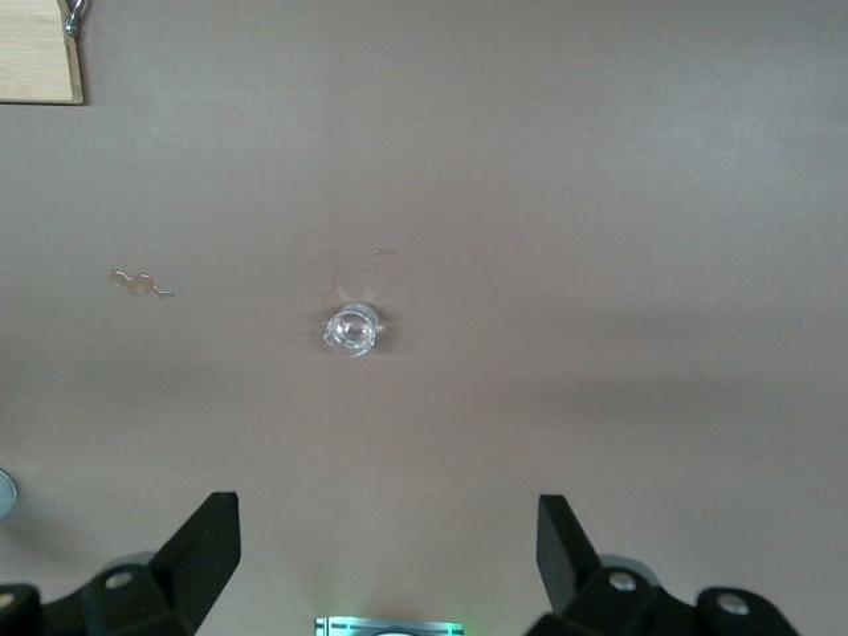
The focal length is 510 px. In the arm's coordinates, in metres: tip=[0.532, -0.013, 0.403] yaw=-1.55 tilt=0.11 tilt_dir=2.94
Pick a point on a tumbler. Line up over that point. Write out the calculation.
Tumbler: pixel (351, 329)
Where the gripper would land: (422, 291)
Offset right in the picture ~ -0.079 m
Offset up in the picture ~ -0.041 m
Picture right, in the arm's axes = (cos(yaw), sin(yaw)) = (cos(-1.55), sin(-1.55)) = (0.021, -1.000)
Picture up, in the arm's axes = (-sin(yaw), cos(yaw)) = (1.000, 0.021)
Move = offset right * picture right + offset up * picture up = -0.079 * (0.021, -1.000) + (-0.041) * (1.000, 0.021) = (-0.043, 0.078) m
Target = tip + move = (0.532, -0.013) + (-0.043, 0.078) = (0.489, 0.065) m
Length of the move = sqrt((-0.043)**2 + 0.078**2) = 0.089 m
Lined up before moving (within 0.02 m)? 0.089 >= 0.02, so no
